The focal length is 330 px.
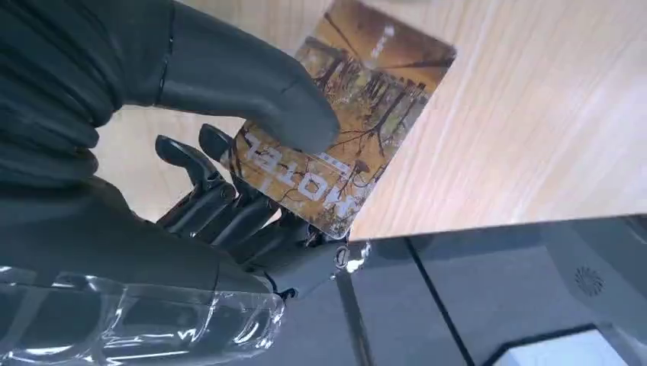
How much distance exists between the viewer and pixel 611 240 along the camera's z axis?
1074mm

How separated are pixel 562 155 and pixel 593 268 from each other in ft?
3.598

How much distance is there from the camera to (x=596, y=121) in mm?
229

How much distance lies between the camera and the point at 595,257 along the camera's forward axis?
3.413 ft

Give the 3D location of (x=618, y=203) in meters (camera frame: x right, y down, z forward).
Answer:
(0.270, 0.016, 0.300)

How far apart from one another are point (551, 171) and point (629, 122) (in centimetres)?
5.9

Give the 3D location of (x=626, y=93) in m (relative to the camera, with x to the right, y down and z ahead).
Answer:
(0.201, -0.061, 0.217)

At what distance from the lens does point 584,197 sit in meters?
0.284

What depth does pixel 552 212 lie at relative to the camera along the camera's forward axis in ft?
0.948

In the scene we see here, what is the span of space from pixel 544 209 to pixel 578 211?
0.043 meters

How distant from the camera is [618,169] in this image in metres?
0.268

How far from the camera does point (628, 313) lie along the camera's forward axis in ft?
3.150

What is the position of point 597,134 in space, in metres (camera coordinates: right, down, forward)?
(0.199, -0.037, 0.237)

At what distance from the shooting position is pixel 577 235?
3.606 ft

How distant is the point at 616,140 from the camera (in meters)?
0.245
